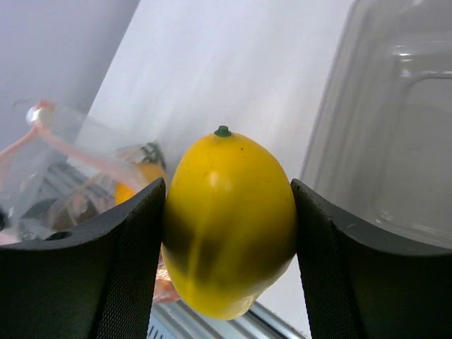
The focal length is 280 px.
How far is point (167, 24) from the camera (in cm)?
63.1
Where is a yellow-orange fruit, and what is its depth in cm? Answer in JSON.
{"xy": [229, 226], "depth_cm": 10.8}
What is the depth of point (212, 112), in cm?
49.0
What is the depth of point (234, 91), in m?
0.477
